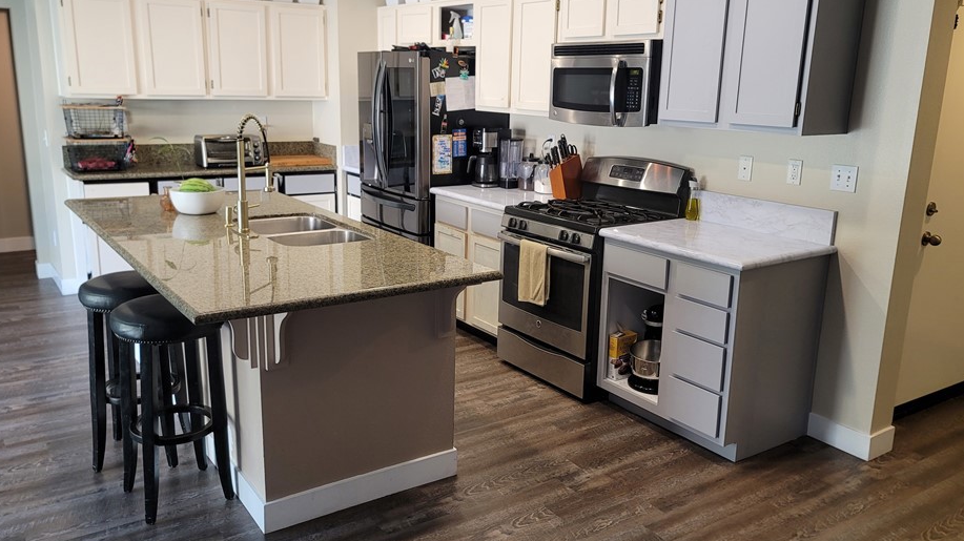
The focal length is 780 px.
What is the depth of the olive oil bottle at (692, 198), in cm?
407.1
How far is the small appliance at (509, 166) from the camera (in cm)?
520.7
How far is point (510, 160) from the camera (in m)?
5.137
